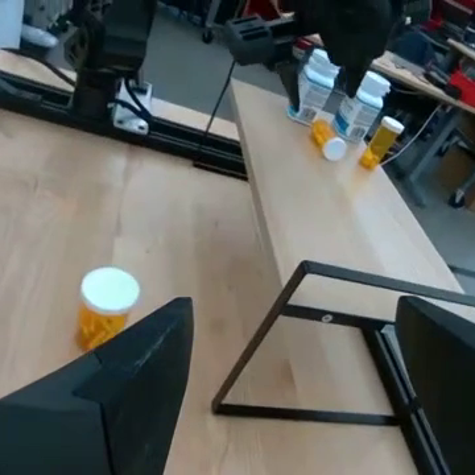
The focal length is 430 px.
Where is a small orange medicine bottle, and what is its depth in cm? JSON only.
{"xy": [108, 284], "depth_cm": 33.9}
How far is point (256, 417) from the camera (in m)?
0.377
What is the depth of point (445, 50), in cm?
375.8
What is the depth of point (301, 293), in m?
0.293
